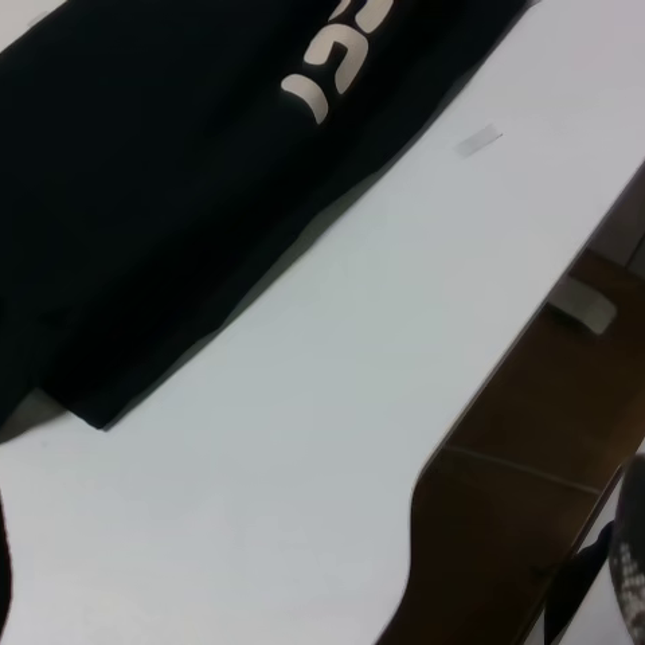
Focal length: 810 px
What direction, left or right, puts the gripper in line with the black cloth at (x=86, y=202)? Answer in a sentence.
The black cloth at (x=86, y=202) lies to the gripper's left.
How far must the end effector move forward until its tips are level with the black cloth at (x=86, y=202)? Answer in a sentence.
In the gripper's forward direction, the gap from the tips to the black cloth at (x=86, y=202) measures 28.6 centimetres.
